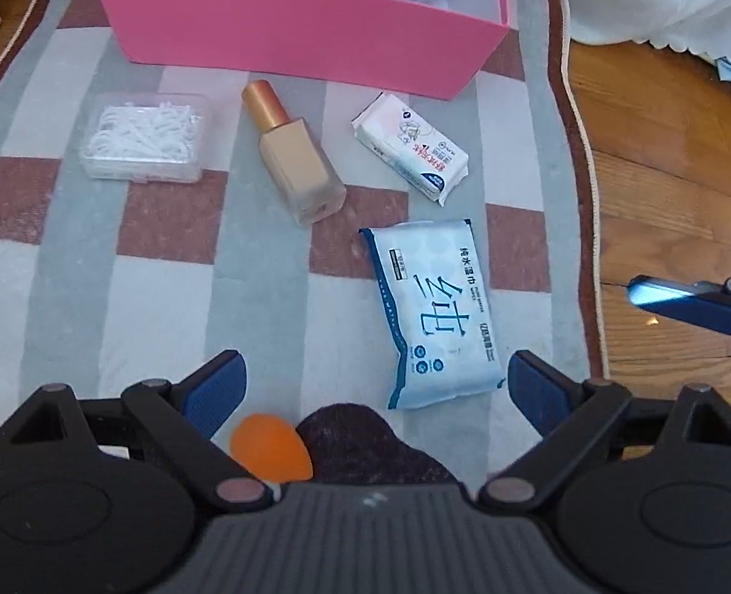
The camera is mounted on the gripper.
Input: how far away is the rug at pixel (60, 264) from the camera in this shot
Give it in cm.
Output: Approximately 28.3 cm.
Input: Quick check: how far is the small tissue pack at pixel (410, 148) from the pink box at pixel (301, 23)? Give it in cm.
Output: Around 12.2 cm, point to point.
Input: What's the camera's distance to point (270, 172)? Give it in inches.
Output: About 12.4 in.
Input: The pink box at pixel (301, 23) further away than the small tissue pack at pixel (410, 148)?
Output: No.
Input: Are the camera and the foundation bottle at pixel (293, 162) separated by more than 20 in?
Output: No.
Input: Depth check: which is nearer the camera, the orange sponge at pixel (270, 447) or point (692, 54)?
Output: Looks like the orange sponge at pixel (270, 447).
